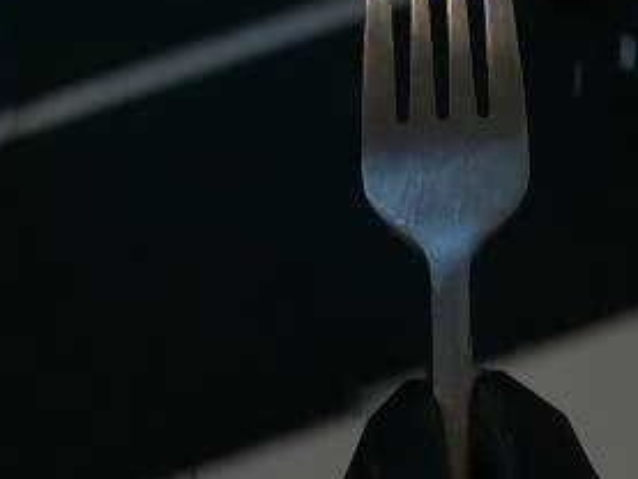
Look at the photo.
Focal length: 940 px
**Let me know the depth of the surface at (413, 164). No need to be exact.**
Depth: 0.13 meters.

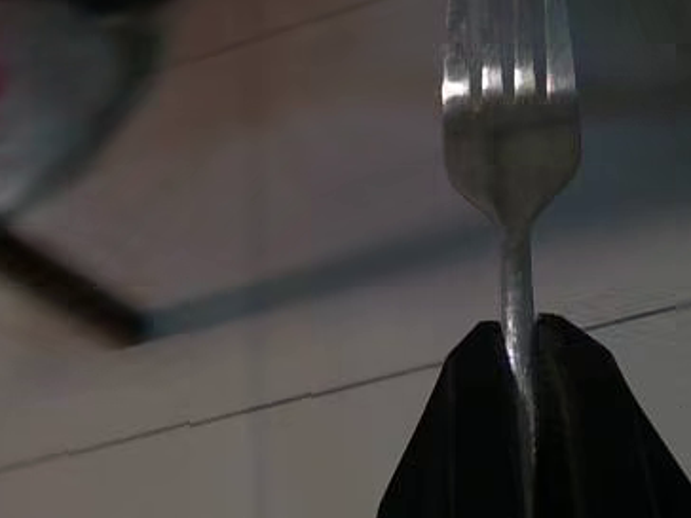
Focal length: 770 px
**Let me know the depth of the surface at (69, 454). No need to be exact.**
Depth: 0.92 meters.

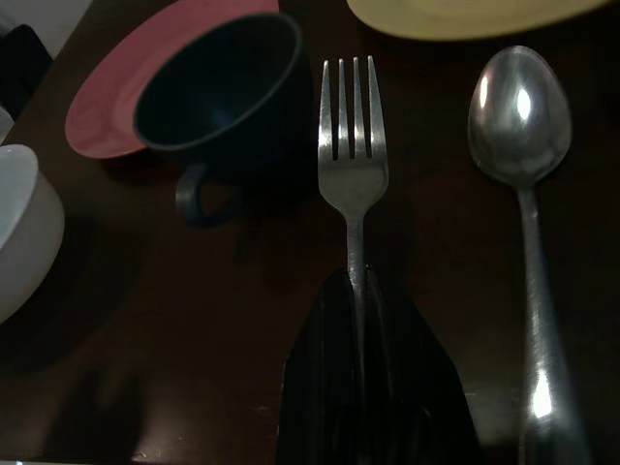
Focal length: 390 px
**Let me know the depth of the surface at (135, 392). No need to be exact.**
Depth: 0.20 meters.

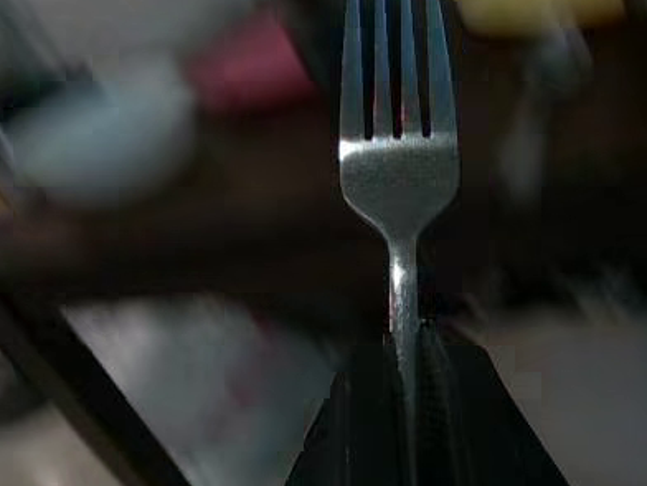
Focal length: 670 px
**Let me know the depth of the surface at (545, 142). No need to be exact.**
Depth: 0.36 meters.

